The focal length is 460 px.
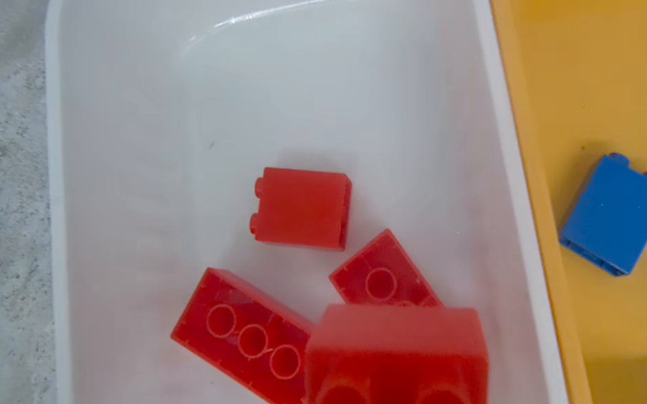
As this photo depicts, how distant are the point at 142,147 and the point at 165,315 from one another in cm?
7.2

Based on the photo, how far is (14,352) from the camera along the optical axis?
24.8cm

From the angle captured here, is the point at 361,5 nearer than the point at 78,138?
No

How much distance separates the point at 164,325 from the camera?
0.717 ft

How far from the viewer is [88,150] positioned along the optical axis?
195 millimetres

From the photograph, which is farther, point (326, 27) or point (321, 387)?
point (326, 27)

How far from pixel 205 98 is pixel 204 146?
23 millimetres

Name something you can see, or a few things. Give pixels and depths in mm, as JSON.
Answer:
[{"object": "white container", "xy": [56, 156], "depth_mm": 183}]

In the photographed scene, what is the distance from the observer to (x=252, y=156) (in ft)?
0.776

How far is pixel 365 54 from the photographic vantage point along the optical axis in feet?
0.754

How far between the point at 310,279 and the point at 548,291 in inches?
4.43

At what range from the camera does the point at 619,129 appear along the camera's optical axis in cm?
19.8

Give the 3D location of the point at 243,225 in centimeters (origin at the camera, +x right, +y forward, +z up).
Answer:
(-3.7, 23.2, -1.1)

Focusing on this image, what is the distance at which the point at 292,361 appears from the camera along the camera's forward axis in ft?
0.633

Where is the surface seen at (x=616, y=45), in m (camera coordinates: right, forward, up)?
(0.140, 0.205, 0.070)

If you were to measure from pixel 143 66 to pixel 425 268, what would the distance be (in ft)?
0.523

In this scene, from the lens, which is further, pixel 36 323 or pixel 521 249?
pixel 36 323

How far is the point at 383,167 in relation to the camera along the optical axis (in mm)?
219
